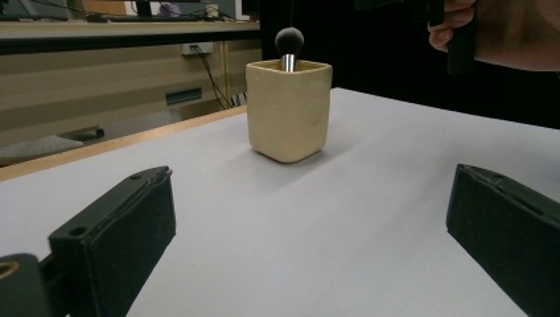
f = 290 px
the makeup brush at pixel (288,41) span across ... 3 centimetres
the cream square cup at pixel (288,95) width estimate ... 10 centimetres
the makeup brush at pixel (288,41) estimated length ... 5 centimetres
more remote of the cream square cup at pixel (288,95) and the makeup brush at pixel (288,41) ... The makeup brush
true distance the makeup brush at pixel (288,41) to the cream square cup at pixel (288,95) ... 10 centimetres
